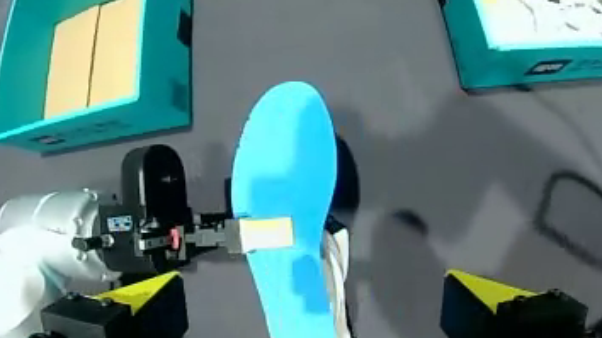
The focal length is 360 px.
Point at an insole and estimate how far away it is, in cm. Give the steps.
Pixel: (288, 194)
Endpoints: (239, 228), (324, 228)
Apparent size = 324 - 239 = 85 px
Actual size ≈ 6.5 cm
Distance from the camera = focal length · actual size / apparent size = 360 · 6.5 / 85 = 27.5 cm
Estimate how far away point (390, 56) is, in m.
0.49
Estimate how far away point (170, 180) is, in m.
0.31
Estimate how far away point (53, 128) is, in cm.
43.9
